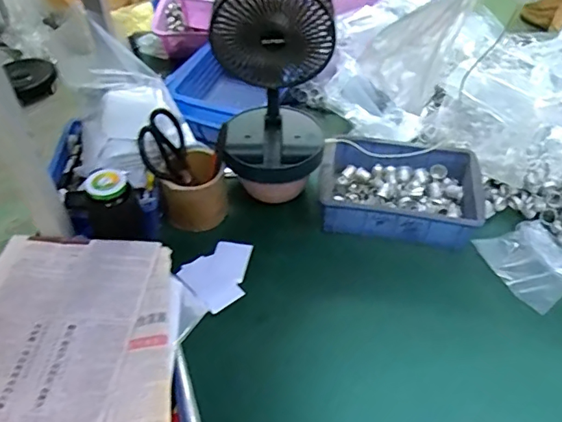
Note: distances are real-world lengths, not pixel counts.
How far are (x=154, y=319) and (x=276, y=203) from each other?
33.2cm

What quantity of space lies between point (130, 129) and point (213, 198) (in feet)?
0.54

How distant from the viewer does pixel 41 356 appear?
0.54 metres

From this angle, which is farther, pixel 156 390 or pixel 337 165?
pixel 337 165

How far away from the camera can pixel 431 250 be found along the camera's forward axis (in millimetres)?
770

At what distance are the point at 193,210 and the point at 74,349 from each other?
0.29 m

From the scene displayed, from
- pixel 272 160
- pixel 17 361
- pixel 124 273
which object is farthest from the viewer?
pixel 272 160

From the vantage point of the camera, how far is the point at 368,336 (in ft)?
2.27

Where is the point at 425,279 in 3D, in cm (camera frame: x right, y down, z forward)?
(21.7, 10.3, 74.4)

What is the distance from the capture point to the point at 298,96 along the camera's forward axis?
1041mm

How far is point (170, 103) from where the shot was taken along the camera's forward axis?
0.80 meters

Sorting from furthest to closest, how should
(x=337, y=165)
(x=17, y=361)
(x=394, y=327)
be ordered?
(x=337, y=165) → (x=394, y=327) → (x=17, y=361)

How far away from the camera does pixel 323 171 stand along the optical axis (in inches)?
30.86

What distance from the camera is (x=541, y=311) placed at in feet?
2.25

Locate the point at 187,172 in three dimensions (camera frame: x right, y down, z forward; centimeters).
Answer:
(-15.3, -6.3, 81.0)

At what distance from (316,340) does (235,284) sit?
141 mm

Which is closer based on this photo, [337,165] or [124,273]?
[124,273]

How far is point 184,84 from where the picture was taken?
3.148ft

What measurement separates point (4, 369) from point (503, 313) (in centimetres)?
63.0

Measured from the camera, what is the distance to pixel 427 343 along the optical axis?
2.243ft

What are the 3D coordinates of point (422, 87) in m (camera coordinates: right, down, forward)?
(0.134, -0.116, 0.468)

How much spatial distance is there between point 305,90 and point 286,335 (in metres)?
0.56
